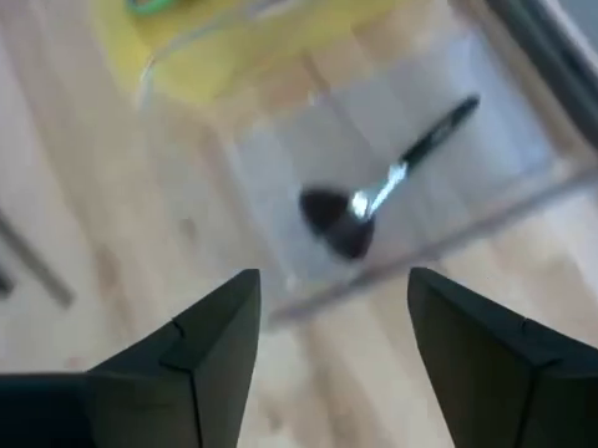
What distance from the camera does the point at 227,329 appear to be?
0.243ft

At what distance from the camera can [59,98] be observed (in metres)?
0.33

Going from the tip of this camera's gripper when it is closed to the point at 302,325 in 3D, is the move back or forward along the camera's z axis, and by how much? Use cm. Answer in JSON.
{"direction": "forward", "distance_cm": 16.9}

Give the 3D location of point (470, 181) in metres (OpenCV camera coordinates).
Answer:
(0.118, -0.030, 0.276)

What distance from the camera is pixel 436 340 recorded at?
0.324ft

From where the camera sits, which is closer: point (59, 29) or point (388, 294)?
point (388, 294)

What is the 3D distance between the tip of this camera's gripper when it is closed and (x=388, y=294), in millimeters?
174

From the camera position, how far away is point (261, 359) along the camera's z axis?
279 millimetres

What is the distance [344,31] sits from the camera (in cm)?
30.2

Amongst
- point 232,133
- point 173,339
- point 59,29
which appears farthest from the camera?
point 59,29

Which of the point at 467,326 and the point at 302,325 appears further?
the point at 302,325

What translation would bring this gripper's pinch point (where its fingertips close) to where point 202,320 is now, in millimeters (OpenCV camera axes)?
(-30, 0, -33)

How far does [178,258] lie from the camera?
298 millimetres

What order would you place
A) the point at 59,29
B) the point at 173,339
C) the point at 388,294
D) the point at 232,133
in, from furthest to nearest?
the point at 59,29, the point at 232,133, the point at 388,294, the point at 173,339

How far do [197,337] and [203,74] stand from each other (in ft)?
0.93

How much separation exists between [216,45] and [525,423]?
320 mm

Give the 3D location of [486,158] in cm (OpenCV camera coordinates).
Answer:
(13.0, -4.5, 27.6)

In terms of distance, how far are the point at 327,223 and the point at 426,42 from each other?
0.500ft

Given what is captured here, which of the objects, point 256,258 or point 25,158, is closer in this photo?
point 256,258

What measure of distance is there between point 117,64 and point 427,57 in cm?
24.5

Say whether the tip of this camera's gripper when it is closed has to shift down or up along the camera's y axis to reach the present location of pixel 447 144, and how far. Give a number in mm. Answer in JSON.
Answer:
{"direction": "up", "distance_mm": 73}

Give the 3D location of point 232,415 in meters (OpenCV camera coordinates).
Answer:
(-0.013, 0.038, 0.081)

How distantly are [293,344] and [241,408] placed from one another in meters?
0.20

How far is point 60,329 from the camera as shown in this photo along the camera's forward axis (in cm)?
30.2

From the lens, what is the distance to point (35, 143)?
12.95 inches

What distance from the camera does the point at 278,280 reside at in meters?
0.28
